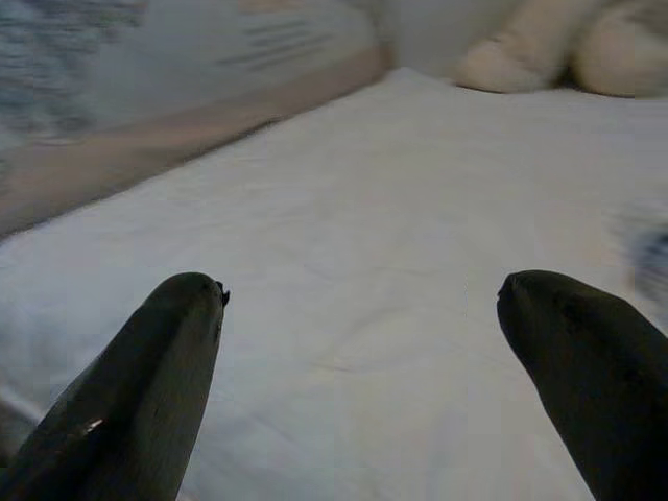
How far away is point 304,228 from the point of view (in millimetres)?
486

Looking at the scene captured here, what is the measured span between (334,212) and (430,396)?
27.7cm

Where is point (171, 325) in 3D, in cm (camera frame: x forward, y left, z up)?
(7.4, 2.8, -1.3)

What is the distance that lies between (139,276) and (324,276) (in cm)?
18.2

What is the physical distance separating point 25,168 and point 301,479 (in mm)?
463

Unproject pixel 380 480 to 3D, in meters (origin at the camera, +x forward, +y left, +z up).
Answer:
(0.252, -0.028, -0.139)

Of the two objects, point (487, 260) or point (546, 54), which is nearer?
point (487, 260)

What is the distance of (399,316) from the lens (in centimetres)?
35.4

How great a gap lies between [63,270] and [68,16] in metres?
0.328

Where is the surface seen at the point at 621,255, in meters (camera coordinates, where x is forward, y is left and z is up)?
(0.412, -0.282, -0.007)

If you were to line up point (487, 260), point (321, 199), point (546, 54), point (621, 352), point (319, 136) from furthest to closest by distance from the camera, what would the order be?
point (546, 54) > point (319, 136) > point (321, 199) > point (487, 260) > point (621, 352)

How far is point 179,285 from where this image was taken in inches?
3.54

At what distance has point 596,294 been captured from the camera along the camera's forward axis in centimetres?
7.8

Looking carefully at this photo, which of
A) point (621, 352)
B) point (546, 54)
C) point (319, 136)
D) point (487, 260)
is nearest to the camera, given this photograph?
point (621, 352)

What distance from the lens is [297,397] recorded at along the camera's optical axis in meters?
0.296

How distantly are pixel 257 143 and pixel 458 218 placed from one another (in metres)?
0.426

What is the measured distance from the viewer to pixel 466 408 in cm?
27.9

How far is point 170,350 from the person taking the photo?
0.227 ft

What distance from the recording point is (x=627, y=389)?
2.49 inches

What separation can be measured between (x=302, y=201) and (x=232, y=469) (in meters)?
0.339

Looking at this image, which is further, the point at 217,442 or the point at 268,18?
the point at 268,18

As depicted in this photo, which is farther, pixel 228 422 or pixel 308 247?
pixel 308 247

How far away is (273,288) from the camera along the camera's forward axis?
1.286 ft
